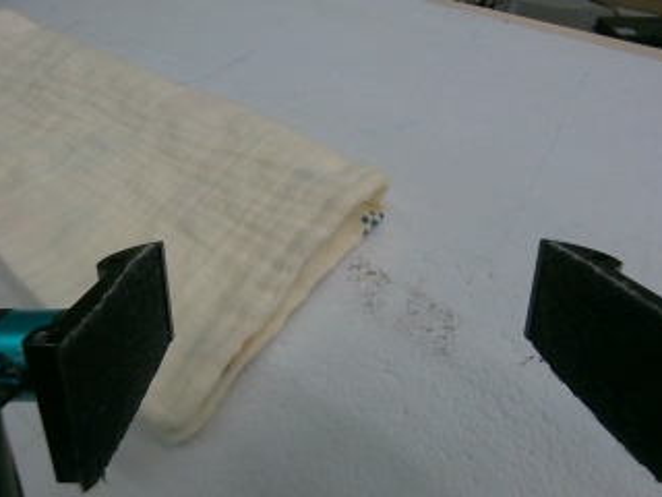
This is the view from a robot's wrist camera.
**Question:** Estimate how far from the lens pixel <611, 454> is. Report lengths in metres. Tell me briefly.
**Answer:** Close to 0.15 m.

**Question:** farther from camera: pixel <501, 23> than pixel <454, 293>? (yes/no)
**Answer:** yes

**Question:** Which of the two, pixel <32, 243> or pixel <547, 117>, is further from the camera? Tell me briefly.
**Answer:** My answer is pixel <547, 117>.

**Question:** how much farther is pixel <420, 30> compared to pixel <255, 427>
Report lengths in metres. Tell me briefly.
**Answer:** Close to 0.20 m.

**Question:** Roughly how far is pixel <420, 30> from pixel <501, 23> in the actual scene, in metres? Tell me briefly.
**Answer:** They're about 0.07 m apart.

